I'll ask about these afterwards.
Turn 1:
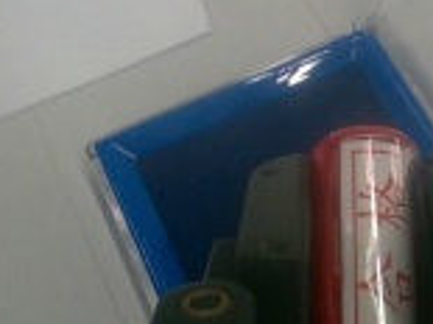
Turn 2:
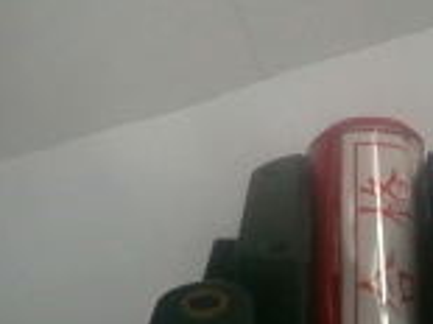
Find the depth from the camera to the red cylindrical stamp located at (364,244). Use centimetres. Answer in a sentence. Looking through the camera, the red cylindrical stamp located at (364,244) is about 8.9 cm away.
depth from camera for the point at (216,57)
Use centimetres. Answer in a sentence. Measured from the camera, the point at (216,57) is 16.0 cm away.
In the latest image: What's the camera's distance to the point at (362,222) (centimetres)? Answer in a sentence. The point at (362,222) is at a depth of 9.1 cm.
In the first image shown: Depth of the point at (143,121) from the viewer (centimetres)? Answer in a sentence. Seen from the camera, the point at (143,121) lies at a depth of 16.5 cm.
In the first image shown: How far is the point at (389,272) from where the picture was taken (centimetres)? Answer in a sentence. From where the picture was taken, the point at (389,272) is about 8.8 cm away.
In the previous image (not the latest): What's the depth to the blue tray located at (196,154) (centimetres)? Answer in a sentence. The camera sees the blue tray located at (196,154) at a depth of 16.1 cm.
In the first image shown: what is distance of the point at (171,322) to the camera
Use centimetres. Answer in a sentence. The estimated depth of the point at (171,322) from the camera is 6.8 cm.
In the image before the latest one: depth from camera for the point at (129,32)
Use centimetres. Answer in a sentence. Judging by eye, the point at (129,32) is 19.8 cm from the camera.
